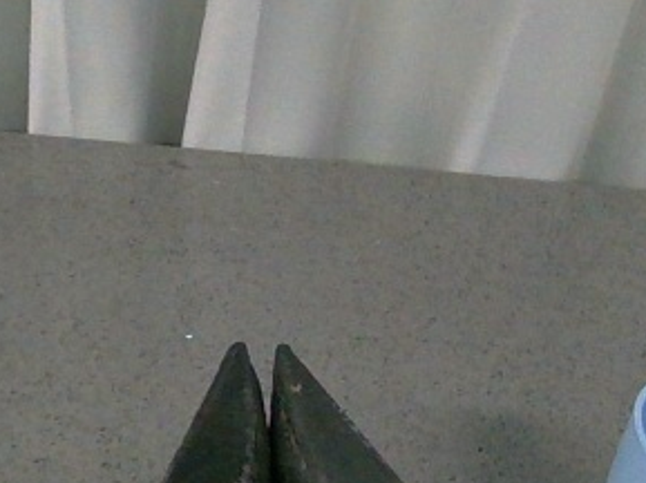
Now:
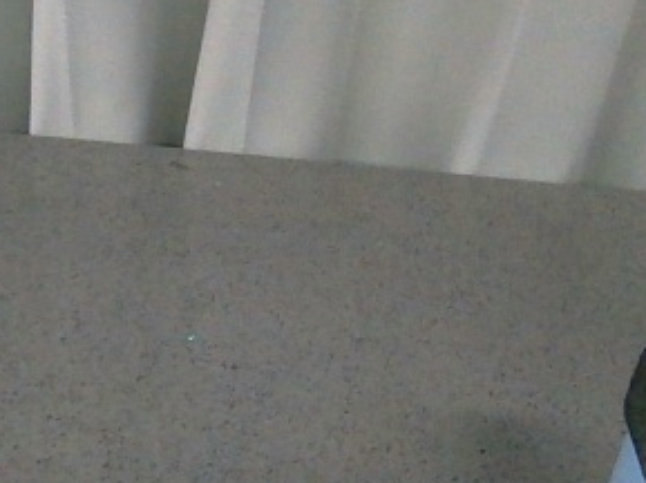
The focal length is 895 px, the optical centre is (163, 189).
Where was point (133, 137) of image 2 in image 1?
[131, 136]
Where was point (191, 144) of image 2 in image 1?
[189, 143]
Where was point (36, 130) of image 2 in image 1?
[35, 129]
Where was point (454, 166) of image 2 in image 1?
[453, 164]
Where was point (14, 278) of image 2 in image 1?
[12, 277]
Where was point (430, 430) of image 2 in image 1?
[428, 428]
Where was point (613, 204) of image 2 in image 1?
[612, 202]
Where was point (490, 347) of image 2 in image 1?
[488, 345]
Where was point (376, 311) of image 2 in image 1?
[374, 310]
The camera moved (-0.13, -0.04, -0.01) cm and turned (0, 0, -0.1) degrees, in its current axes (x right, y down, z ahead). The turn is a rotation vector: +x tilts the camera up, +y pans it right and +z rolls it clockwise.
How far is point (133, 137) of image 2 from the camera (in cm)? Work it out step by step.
Same point in image 1: (131, 136)
Lens distortion: small
Without the rotation = (131, 136) rotated by (0, 0, 0.1) degrees = (131, 136)
Disparity in x = 131 - 133 = -2 px, too small to triangulate
Depth ≈ 68.2 cm
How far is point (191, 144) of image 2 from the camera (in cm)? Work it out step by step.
Same point in image 1: (189, 143)
Lens distortion: small
Without the rotation = (189, 143) rotated by (0, 0, 0.1) degrees = (189, 143)
Disparity in x = 189 - 191 = -2 px, too small to triangulate
Depth ≈ 67.6 cm
